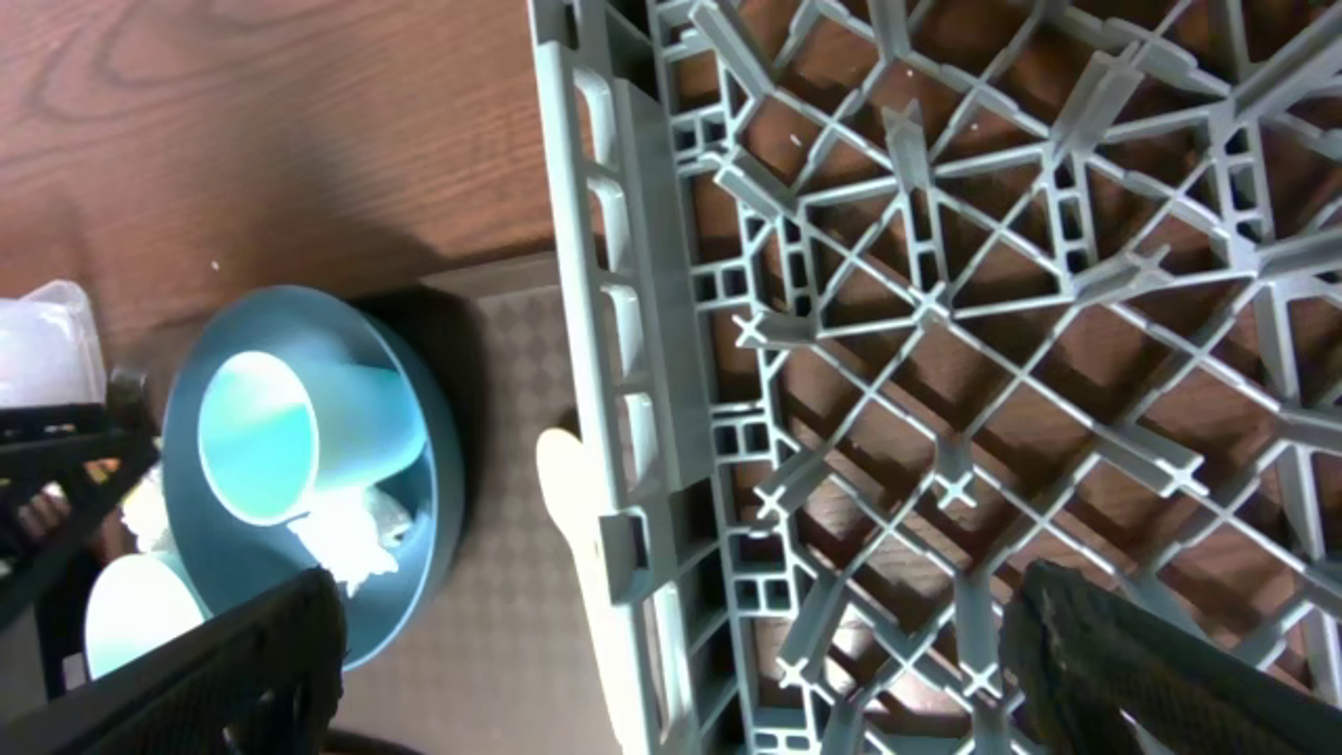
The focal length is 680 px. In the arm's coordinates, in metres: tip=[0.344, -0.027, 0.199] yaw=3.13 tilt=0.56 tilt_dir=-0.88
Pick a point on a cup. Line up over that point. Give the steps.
Cup: pixel (286, 460)
Where the gripper would land: (852, 452)
Gap right in the picture ≈ -0.262 m
Gap up in the picture ≈ -0.010 m
Picture right, in the arm's axes = (cos(yaw), sin(yaw)) = (cos(3.13), sin(3.13)) = (-1.000, 0.012)
Picture up, in the arm's axes = (-sin(yaw), cos(yaw)) = (-0.012, -1.000)
Move = gap right × picture right + gap up × picture up = -0.262 × (-1.000, 0.012) + (-0.010) × (-0.012, -1.000) = (0.262, 0.007) m
Goal = tip + move = (0.344, -0.027) + (0.262, 0.007) = (0.606, -0.020) m
Length of the move = √(0.262² + 0.007²) = 0.262 m
Lined up already (within 0.02 m)? 0.262 ≥ 0.02, so no
